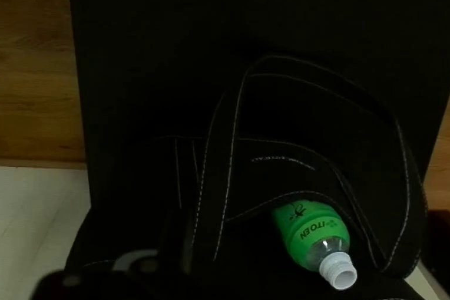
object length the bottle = 99 millimetres
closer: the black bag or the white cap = the white cap
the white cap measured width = 35 millimetres
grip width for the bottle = 60 millimetres
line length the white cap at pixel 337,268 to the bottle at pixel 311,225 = 51 millimetres
